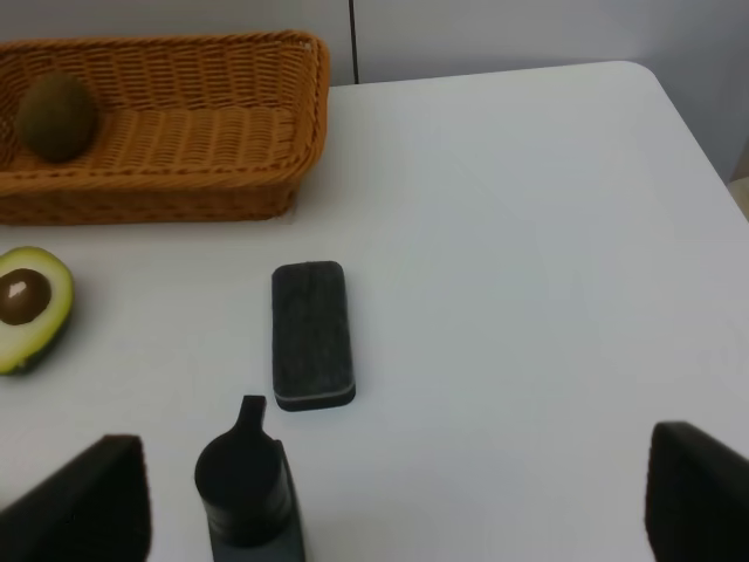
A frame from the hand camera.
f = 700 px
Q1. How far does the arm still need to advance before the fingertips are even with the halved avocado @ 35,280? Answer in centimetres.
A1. Around 31.5 cm

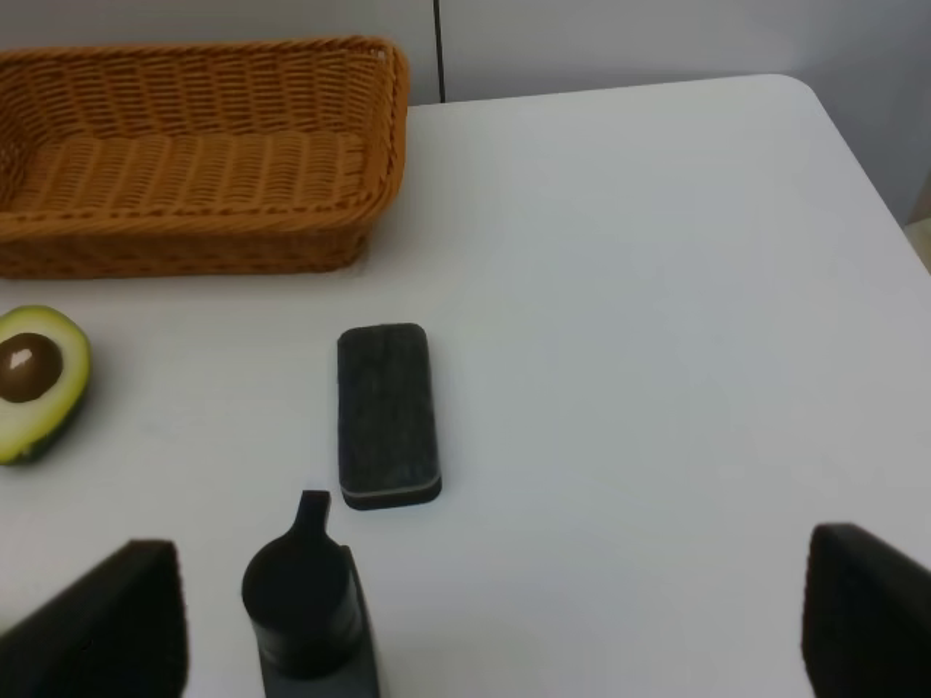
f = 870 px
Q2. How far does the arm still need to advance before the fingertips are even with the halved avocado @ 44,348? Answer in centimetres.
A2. Around 31.5 cm

